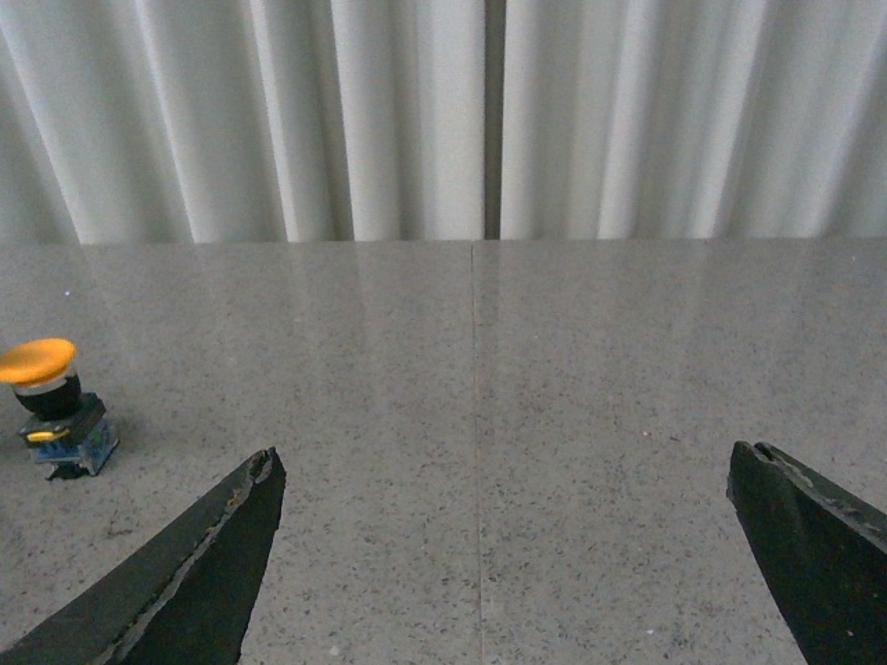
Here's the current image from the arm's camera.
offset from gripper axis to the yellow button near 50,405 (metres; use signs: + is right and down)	-0.222, 0.110
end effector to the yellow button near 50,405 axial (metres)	0.162
